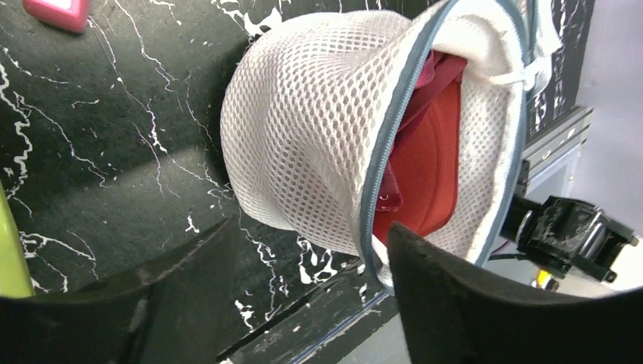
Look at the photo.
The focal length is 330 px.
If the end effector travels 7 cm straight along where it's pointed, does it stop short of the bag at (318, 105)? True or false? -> false
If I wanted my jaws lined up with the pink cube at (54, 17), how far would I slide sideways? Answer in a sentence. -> The sideways correction needed to align the end effector with the pink cube at (54, 17) is 10.1 cm to the left.
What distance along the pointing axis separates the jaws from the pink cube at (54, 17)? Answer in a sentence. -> The pink cube at (54, 17) lies ahead of the gripper tips, along the gripper axis, by 5.1 cm.
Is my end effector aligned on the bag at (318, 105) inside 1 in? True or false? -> false
